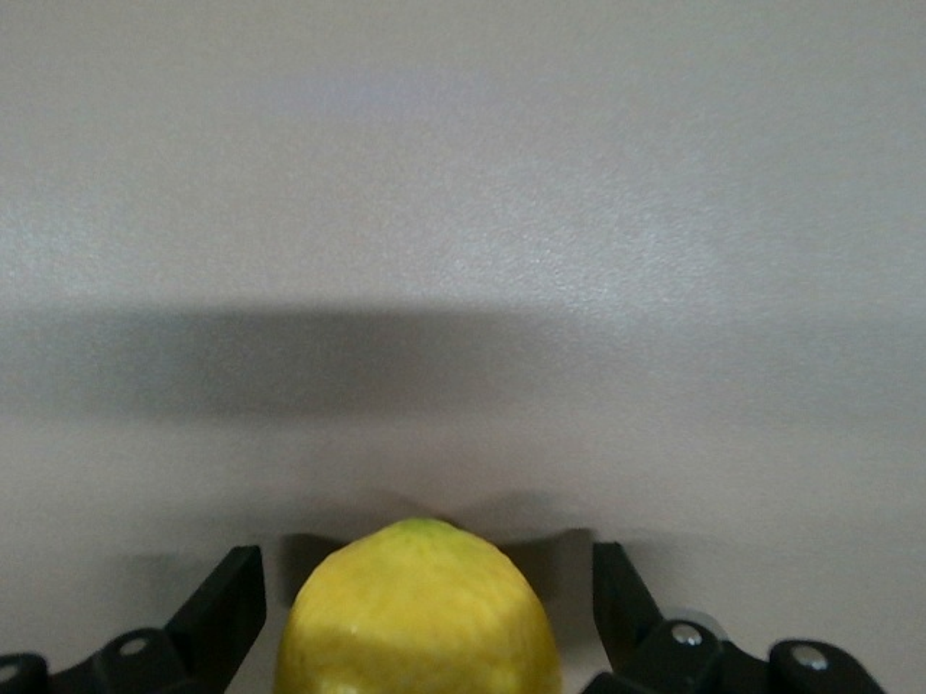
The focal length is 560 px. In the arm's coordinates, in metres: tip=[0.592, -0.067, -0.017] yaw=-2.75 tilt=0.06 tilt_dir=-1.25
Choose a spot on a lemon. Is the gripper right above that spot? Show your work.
Lemon: at (420, 607)
Going straight down, the gripper lands at: (429, 552)
Error right in the picture ≈ 0.001 m
Error up in the picture ≈ 0.010 m (measured parallel to the ground, though from here the point appears below the landing spot)
Picture right, in the arm's axes = (cos(yaw), sin(yaw)) = (cos(-2.75), sin(-2.75)) = (-0.924, -0.382)
Picture up, in the arm's axes = (-sin(yaw), cos(yaw)) = (0.382, -0.924)
Move = error right · picture right + error up · picture up = 0.001 · (-0.924, -0.382) + 0.010 · (0.382, -0.924) = (0.003, -0.010) m
New position = tip + move = (0.592, -0.067) + (0.003, -0.010) = (0.595, -0.077) m
Distance to move = √(0.003² + (-0.010)²) = 0.010 m
Lined up (within 0.02 m)? 0.010 < 0.02, so yes
